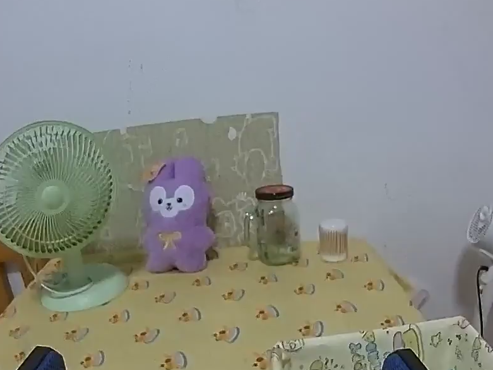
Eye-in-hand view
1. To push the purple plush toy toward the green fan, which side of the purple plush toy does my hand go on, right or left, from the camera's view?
right
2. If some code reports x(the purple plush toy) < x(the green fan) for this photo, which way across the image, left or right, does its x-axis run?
left
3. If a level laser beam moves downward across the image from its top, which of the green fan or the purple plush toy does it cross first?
the green fan
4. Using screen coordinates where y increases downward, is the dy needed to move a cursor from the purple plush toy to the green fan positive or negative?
negative
